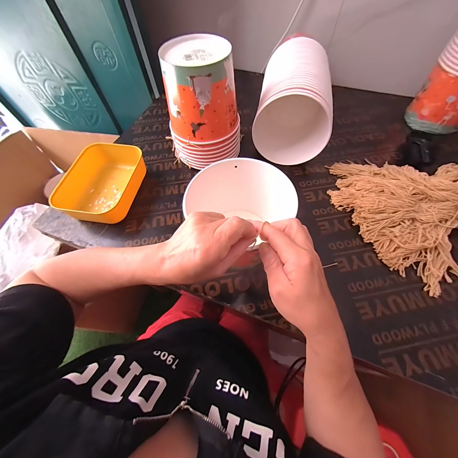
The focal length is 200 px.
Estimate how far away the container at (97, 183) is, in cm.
45.4
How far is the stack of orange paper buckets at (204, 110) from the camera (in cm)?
43.8
